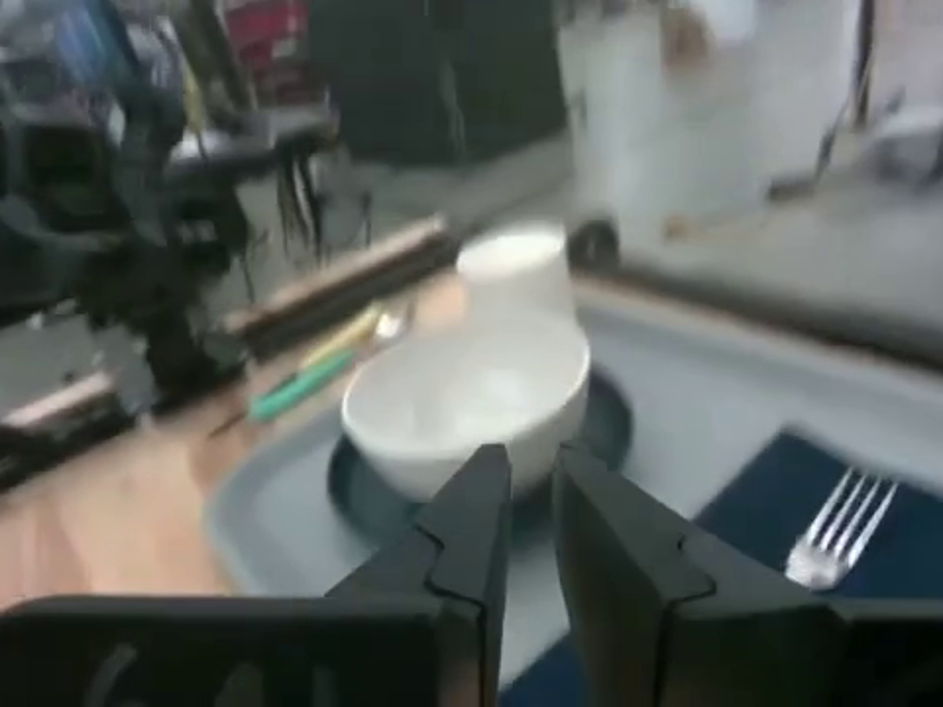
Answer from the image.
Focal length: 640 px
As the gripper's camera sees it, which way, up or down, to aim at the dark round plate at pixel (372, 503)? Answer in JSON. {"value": "down"}
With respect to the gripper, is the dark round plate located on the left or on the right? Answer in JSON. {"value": "left"}
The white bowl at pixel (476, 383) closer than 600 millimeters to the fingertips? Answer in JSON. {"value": true}
